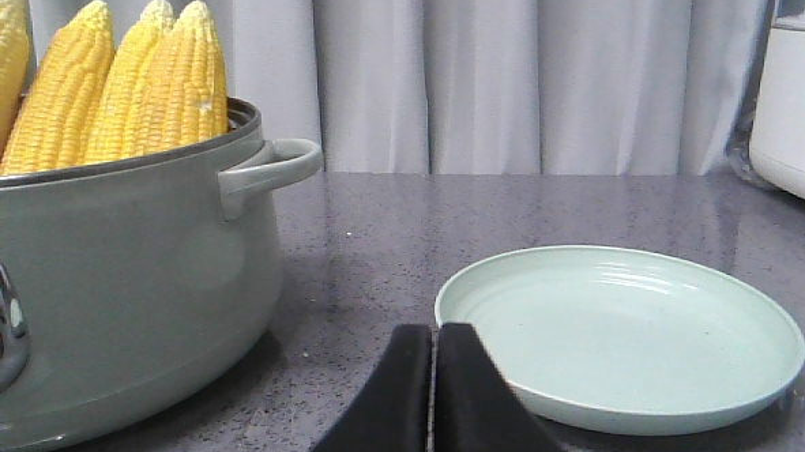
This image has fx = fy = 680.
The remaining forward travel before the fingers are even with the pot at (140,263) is 6.4 inches.
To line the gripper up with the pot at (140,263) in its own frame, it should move 4.9 inches to the left and 2.2 inches down.
